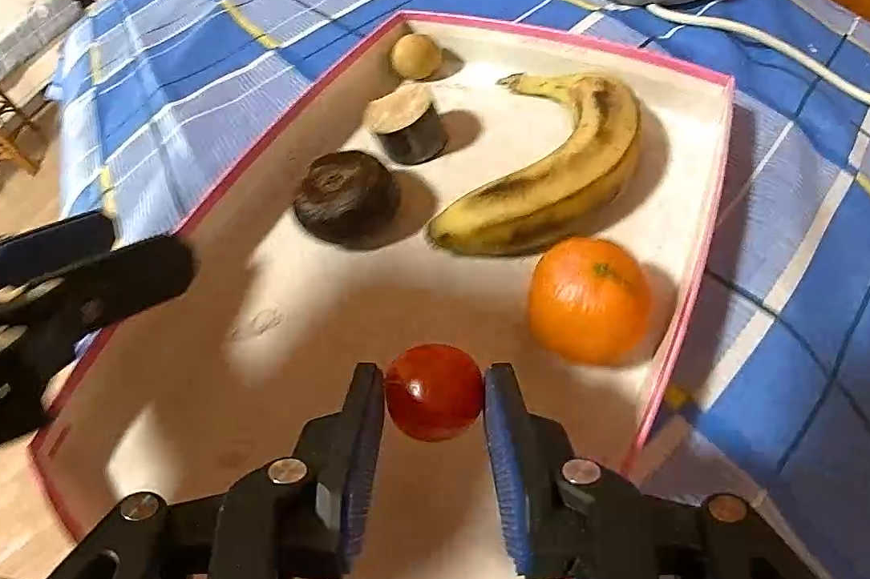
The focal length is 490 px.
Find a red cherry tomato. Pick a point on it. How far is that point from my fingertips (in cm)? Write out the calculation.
Where the fingertips would meet: pixel (437, 380), depth ≈ 12.9 cm
Red cherry tomato: pixel (432, 382), depth ≈ 11.9 cm
Ahead = object depth - fingertip depth = 11.9 - 12.9 = -1.0 cm
Right of the fingertips ≈ -0.1 cm
Down from the fingertips ≈ -0.3 cm
Distance = sqrt(ahead^2 + right^2 + down^2) = sqrt((-1.0)^2 + (-0.1)^2 + (-0.3)^2) = 1.0 cm
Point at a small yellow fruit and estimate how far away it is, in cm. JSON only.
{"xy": [414, 57], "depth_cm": 24.8}
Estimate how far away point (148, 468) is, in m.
0.158
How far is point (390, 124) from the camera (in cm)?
20.9
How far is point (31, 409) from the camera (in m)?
0.068
